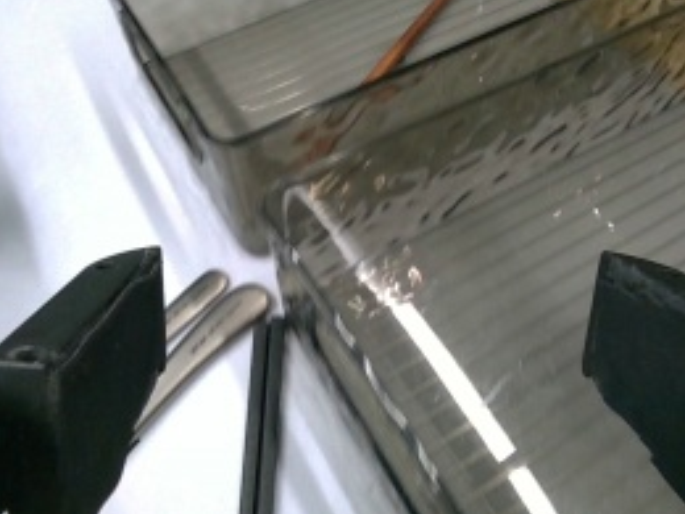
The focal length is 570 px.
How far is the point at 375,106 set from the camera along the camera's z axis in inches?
8.28

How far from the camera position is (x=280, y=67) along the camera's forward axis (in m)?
0.32

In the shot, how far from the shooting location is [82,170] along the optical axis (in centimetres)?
28.3

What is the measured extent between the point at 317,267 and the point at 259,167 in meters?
0.05

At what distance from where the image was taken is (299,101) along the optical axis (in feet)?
1.00

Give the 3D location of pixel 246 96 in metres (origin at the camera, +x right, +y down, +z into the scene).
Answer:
(-0.053, -0.088, 0.307)

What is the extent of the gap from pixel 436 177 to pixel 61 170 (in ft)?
0.62

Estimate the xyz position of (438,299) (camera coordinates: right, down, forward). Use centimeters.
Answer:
(4.0, 1.7, 24.3)

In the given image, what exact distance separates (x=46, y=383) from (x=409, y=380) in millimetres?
177

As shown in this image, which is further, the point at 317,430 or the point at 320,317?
the point at 317,430

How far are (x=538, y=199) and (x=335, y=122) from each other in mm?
115

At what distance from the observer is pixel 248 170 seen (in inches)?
7.91

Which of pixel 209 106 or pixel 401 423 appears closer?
pixel 401 423

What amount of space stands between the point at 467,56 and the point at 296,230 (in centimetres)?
9.4

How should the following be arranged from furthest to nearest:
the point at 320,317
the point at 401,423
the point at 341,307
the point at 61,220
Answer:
the point at 61,220 > the point at 341,307 > the point at 320,317 > the point at 401,423

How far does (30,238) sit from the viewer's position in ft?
0.86

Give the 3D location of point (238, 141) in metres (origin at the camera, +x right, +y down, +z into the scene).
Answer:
(-0.035, -0.039, 0.189)

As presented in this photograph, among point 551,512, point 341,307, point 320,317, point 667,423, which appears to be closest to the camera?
point 667,423

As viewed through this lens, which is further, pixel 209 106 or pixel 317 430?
pixel 209 106

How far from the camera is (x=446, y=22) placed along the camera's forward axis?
1.096 ft

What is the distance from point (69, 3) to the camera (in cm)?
35.4

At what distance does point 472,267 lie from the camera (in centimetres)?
25.0

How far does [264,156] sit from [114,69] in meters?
0.18
